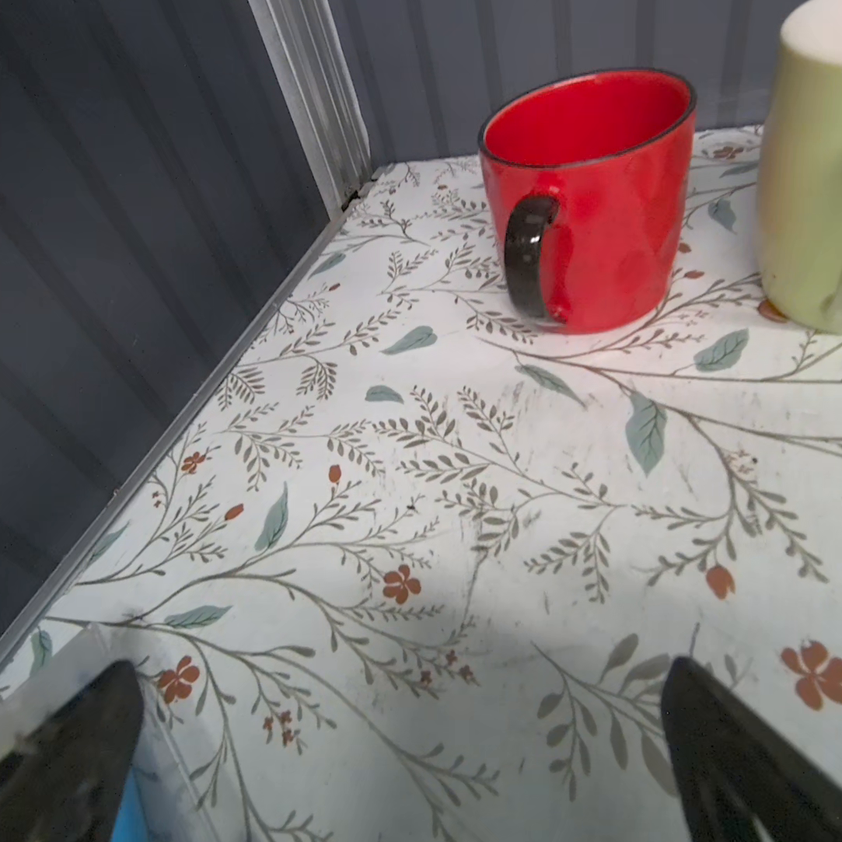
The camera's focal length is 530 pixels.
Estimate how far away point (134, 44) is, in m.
0.334
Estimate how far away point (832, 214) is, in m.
0.183
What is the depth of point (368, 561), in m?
0.209
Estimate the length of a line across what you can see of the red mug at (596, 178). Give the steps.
Physical size: about 11.4 cm
Opposite edges: (579, 76), (621, 326)
Size in pixels = sqrt((621 - 579)^2 + (326 - 76)^2) = 254 px
